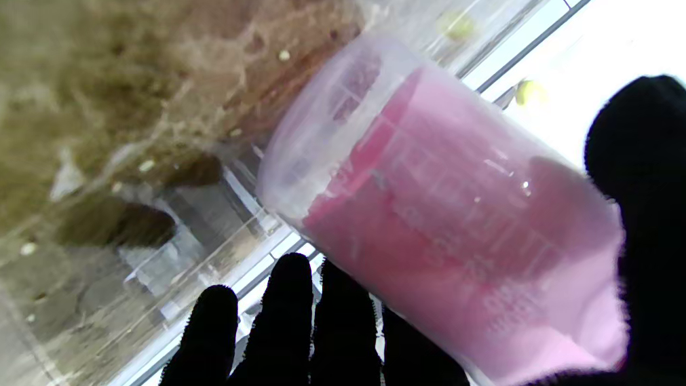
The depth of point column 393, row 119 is 9 cm.
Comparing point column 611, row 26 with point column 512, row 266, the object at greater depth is point column 611, row 26.
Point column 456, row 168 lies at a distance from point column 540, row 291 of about 3 cm.
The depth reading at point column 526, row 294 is 8 cm.
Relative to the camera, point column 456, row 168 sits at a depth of 8 cm.
